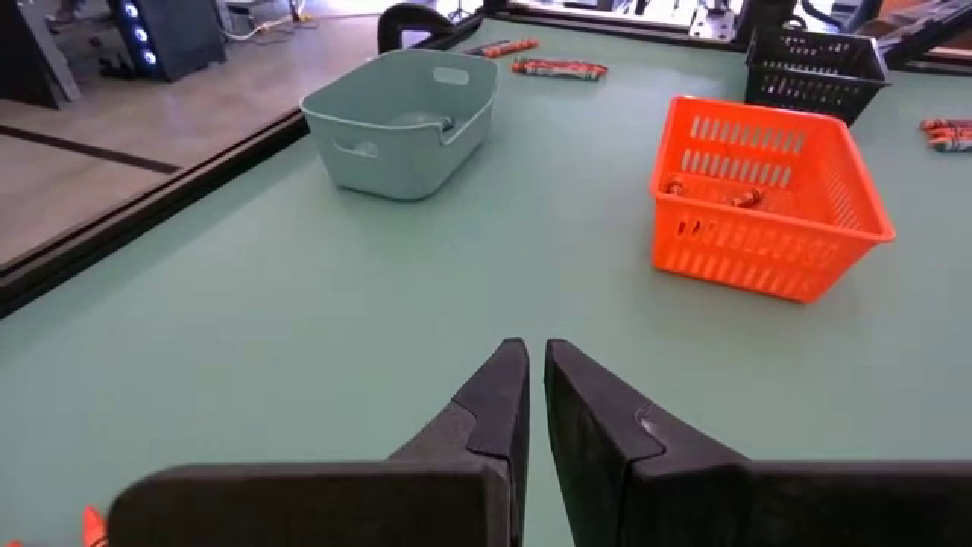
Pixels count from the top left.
Query: Tell me the sideways distance I'd have to cover to line up with the orange tray seen at (778, 248).
[A] left by 5.8 in [B] right by 5.8 in
Result: [B]
Query: how far in front of the tool tip is the orange tray seen at (778, 248), along the approach
[A] 6.4 in [B] 11.1 in
Result: [A]
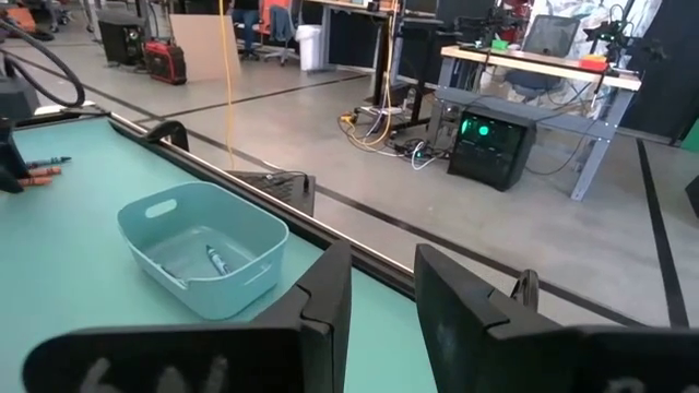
Query: Tell me the sideways distance I'd have to cover to line up with the blue-grey crayon seen at (216, 261).
[A] left by 6.0 in [B] right by 6.0 in
Result: [A]
Query: how far in front of the tool tip is the blue-grey crayon seen at (216, 261), along the approach
[A] 8.7 in [B] 14.4 in
Result: [A]
